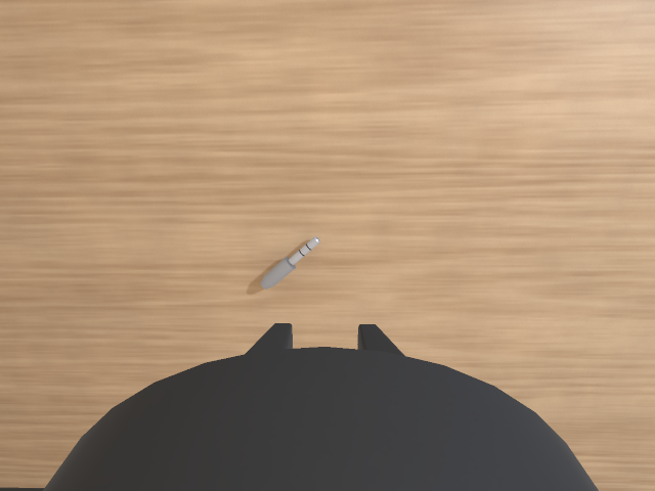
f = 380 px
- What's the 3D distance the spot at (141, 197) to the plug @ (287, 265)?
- About 12.4 cm, straight-line.
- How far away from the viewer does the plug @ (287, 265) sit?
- Close to 29.4 cm.
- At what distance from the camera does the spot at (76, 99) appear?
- 26.7 cm or so.
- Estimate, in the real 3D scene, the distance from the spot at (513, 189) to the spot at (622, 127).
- My estimate is 8.1 cm.
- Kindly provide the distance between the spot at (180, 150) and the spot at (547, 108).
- approx 26.1 cm
